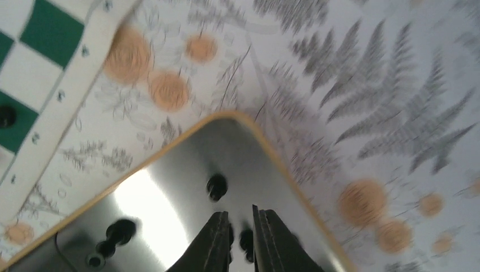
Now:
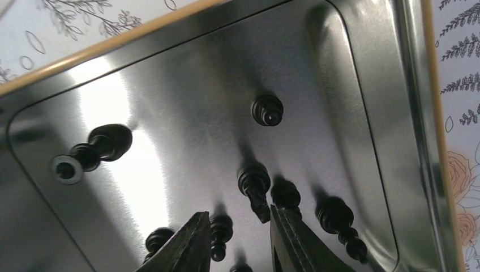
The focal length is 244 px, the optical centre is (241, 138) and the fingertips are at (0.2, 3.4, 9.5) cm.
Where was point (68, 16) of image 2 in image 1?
[82, 160]
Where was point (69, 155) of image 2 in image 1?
[96, 251]
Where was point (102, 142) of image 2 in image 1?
[115, 235]
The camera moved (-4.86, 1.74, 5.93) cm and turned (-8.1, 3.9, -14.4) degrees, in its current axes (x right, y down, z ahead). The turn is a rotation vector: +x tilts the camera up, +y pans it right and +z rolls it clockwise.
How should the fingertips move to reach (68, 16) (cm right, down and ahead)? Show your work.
In image 1: (82, 160)
Lens distortion: small
With the camera's turn undone = (82, 160) rotated by (8.1, -3.9, 14.4) degrees = (60, 81)
Disparity in y = 81 − 16 = 65 px
Pixels from centre = 81 − 138 = -57 px
Depth = (focal length × move down − pixels from centre × move ahead) ÷ disparity = (244 × 1.74 − (-57) × 5.93) ÷ 65 = (424.56 − (-338.01)) ÷ 65 = 762.57 ÷ 65 = 11.7 cm
Right of the camera = (x − centre x) × depth ÷ focal length = (68 − 241) × 11.7 ÷ 244 = -8.3 cm
Down from the camera = (y − centre y) × depth ÷ focal length = (16 − 138) × 11.7 ÷ 244 = -5.8 cm
Offset = (right, down, depth) − fingertips = (-8.3, -5.8, 11.7) − (0.2, 3.4, 9.5) = (-8.5, -9.2, 2.2) cm
Between the fingers? no
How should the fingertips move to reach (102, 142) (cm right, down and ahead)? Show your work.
In image 1: (115, 235)
Lens distortion: small, but the point shifts too little to triangulate reliably
Depth ≈ 11.3 cm
Right of the camera = (x − centre x) × depth ÷ focal length = (102 − 241) × 11.3 ÷ 244 = -6.4 cm
Down from the camera = (y − centre y) × depth ÷ focal length = (142 − 138) × 11.3 ÷ 244 = 0.2 cm
Offset = (right, down, depth) − fingertips = (-6.4, 0.2, 11.3) − (0.2, 3.4, 9.5) = (-6.6, -3.2, 1.8) cm
Between the fingers? no
